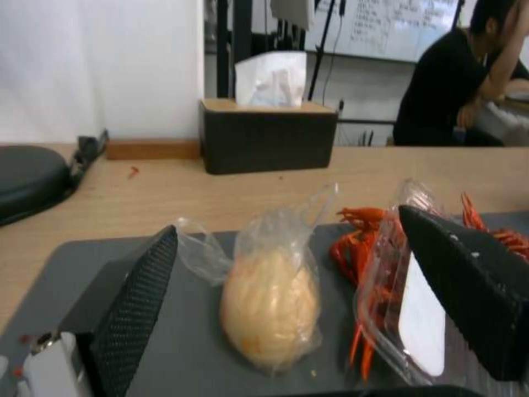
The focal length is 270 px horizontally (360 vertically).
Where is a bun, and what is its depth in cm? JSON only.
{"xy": [270, 314], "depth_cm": 18.3}
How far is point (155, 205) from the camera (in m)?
0.354
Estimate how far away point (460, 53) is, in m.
1.476
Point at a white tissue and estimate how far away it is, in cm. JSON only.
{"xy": [271, 78], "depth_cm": 46.4}
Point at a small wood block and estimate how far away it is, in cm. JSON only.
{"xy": [152, 149], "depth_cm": 45.7}
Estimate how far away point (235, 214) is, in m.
0.353
